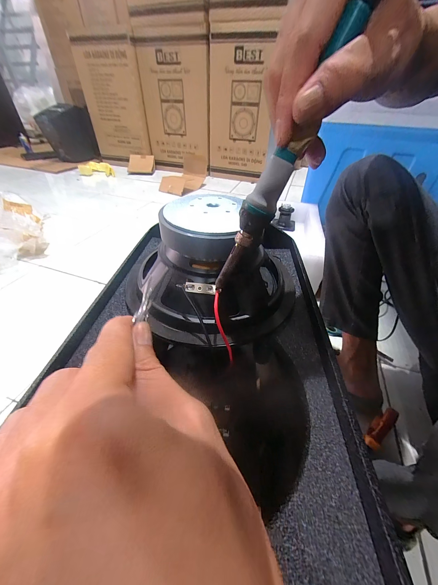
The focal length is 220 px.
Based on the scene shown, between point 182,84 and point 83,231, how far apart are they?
4.516ft

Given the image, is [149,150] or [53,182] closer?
[53,182]

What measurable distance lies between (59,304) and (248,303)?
73.6 cm

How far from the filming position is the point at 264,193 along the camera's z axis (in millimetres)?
152

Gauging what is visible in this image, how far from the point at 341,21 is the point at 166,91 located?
204.9 centimetres

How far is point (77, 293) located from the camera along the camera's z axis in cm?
75.5

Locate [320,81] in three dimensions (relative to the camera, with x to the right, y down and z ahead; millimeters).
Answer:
(51, -106, 112)

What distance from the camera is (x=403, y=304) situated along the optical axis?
42.5 centimetres

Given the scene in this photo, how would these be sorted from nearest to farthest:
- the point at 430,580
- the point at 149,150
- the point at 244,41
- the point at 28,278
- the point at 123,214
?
the point at 430,580 → the point at 28,278 → the point at 123,214 → the point at 244,41 → the point at 149,150

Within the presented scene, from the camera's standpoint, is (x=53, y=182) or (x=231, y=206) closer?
(x=231, y=206)

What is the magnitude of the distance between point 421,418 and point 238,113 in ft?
6.229

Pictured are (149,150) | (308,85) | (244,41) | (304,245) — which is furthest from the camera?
(149,150)

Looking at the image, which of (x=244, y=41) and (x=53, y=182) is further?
(x=53, y=182)

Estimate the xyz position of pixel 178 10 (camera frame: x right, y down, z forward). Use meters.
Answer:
(-0.241, -1.689, 1.332)

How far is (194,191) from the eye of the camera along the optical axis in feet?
5.168

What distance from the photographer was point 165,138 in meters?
1.737

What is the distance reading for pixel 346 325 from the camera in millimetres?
465

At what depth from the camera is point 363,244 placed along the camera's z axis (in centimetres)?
39.2

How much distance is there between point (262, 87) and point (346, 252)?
1.685 metres

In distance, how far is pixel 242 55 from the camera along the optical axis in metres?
1.435

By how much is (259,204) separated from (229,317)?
0.347ft

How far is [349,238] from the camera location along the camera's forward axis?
412 mm

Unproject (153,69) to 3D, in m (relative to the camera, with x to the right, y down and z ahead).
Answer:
(-0.460, -1.562, 1.553)
